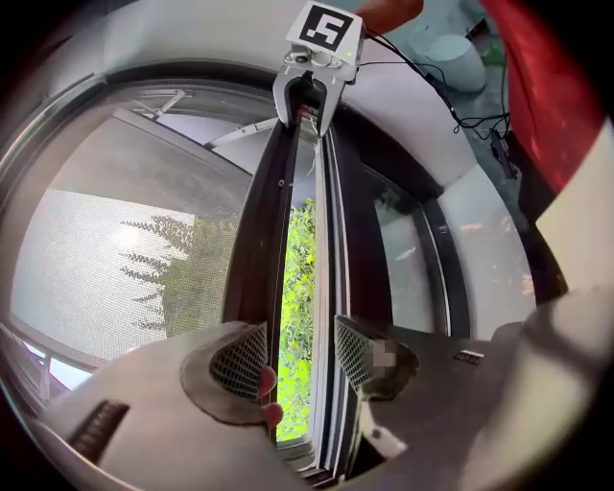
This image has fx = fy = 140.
farther one between the spot at pixel (x=376, y=251) and the spot at pixel (x=401, y=234): the spot at pixel (x=401, y=234)
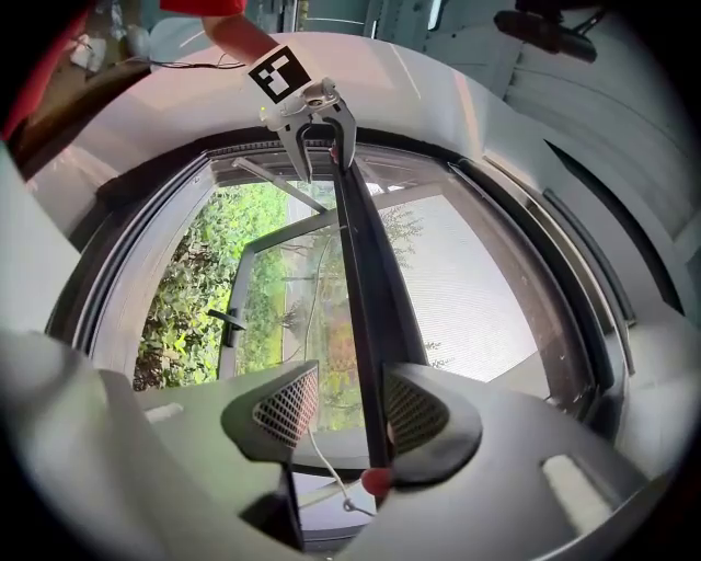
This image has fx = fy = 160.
farther one between the spot at pixel (x=435, y=375) and the spot at pixel (x=364, y=327): the spot at pixel (x=364, y=327)
